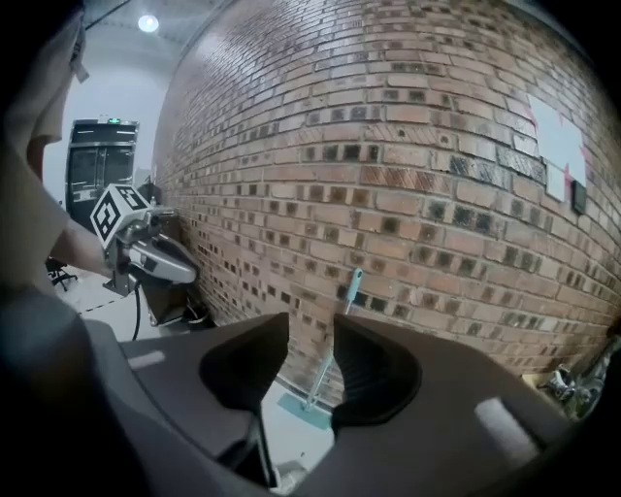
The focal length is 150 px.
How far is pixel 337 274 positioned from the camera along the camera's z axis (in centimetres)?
45.8

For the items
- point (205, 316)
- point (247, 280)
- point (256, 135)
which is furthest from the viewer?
point (205, 316)

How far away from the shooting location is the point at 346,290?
0.452 meters

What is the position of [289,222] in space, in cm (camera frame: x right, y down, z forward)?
(-7.6, -7.3, 51.0)

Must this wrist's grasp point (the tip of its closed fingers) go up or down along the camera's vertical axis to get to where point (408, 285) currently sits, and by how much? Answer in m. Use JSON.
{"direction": "down", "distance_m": 0.065}

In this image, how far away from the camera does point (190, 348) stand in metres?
0.039

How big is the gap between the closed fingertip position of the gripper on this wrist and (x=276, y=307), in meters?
0.603

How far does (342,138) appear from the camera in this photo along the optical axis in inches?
14.41

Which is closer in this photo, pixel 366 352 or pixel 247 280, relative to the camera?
pixel 366 352

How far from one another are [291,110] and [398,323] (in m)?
0.808

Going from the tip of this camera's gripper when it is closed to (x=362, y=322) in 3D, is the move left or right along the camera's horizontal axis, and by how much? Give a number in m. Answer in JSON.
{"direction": "right", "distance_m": 0.037}

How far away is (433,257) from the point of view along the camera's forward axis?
0.315 m

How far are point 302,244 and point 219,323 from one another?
47.75 inches

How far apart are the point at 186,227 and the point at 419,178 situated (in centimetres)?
158.4

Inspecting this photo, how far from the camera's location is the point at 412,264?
13.53 inches

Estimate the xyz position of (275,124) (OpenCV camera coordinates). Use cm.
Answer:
(-13.7, -45.3, 46.2)

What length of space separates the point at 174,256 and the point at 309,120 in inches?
20.41

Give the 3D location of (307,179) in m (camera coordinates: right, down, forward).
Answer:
(-0.013, -0.206, 0.446)

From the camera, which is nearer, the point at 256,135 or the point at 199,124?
the point at 256,135

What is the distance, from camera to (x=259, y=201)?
0.563 metres

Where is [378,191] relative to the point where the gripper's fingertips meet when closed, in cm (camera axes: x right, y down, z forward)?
(18.5, -18.9, 24.6)

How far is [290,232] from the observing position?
1.695 feet

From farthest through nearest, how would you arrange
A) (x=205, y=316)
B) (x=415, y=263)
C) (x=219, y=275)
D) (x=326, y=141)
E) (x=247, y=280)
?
1. (x=205, y=316)
2. (x=219, y=275)
3. (x=247, y=280)
4. (x=326, y=141)
5. (x=415, y=263)

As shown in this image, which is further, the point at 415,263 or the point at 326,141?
the point at 326,141

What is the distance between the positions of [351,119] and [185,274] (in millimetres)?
522

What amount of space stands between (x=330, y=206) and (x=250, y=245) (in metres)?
0.411

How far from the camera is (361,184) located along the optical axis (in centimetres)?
37.1
